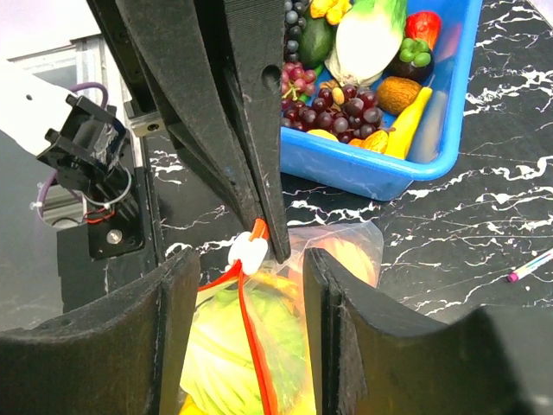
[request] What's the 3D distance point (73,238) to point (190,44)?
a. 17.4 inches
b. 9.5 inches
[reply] a. 17.4 inches
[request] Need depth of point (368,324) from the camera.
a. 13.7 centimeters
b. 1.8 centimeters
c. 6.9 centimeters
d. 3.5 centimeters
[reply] c. 6.9 centimeters
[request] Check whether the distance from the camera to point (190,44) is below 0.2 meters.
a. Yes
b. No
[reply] a. Yes
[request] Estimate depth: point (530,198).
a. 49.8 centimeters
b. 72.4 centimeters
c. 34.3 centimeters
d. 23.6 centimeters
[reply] a. 49.8 centimeters
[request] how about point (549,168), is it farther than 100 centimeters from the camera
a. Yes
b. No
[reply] b. No
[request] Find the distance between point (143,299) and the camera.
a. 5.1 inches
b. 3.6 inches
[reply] b. 3.6 inches
